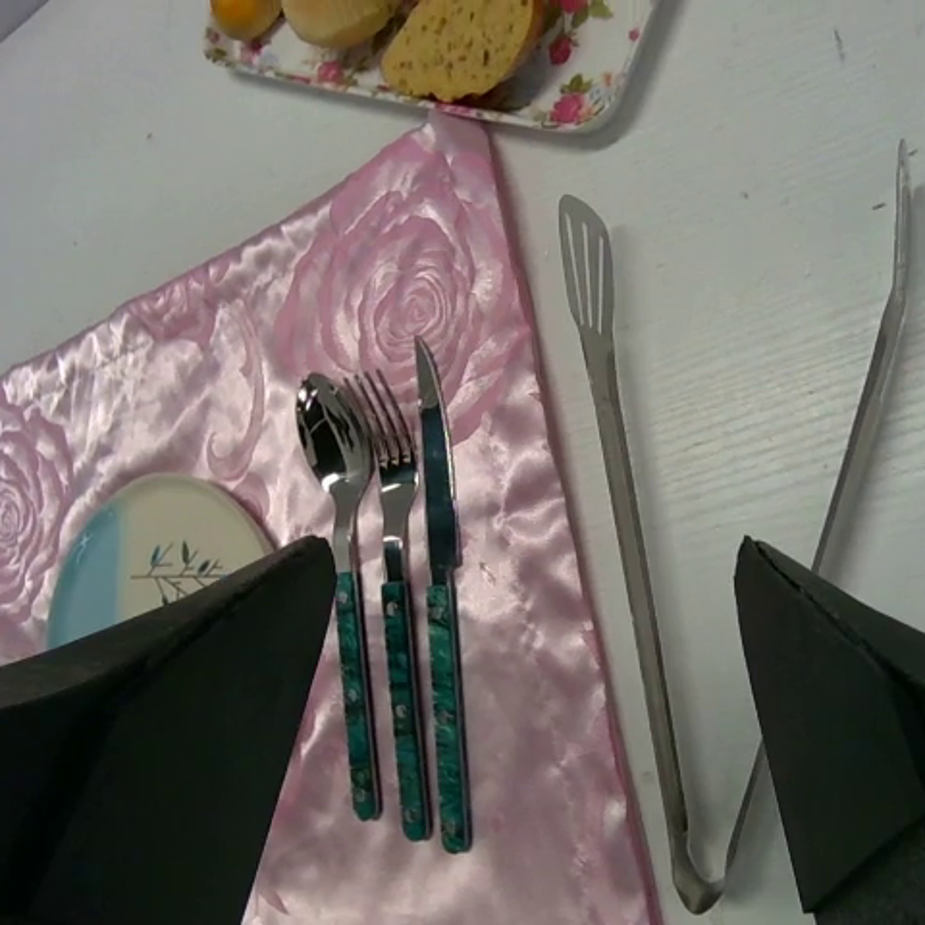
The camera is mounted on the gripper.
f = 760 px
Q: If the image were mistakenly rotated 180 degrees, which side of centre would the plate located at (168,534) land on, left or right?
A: Right
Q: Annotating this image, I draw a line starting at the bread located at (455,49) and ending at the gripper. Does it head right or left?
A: Right
